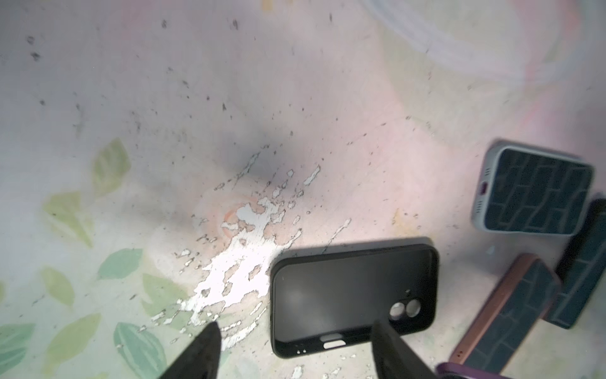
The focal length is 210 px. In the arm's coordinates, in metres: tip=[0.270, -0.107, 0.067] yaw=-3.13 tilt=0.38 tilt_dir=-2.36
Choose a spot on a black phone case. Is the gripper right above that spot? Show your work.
Black phone case: at (354, 295)
Where the gripper would land: (268, 262)
Gap right in the image ≈ 0.074 m
Gap up in the image ≈ -0.037 m
Image right, in the arm's axes = (cos(yaw), sin(yaw)) = (cos(-3.13), sin(-3.13)) = (-1.000, -0.012)
Image up, in the arm's axes = (-sin(yaw), cos(yaw)) = (0.012, -1.000)
Move = gap right × image right + gap up × image up = 0.074 × (-1.000, -0.012) + (-0.037) × (0.012, -1.000) = (-0.074, 0.036) m
New position = tip + move = (0.270, -0.107) + (-0.074, 0.036) = (0.196, -0.071) m
Length of the move = √((-0.074)² + 0.036²) = 0.082 m
Lined up (within 0.02 m)? 0.082 ≥ 0.02, so no
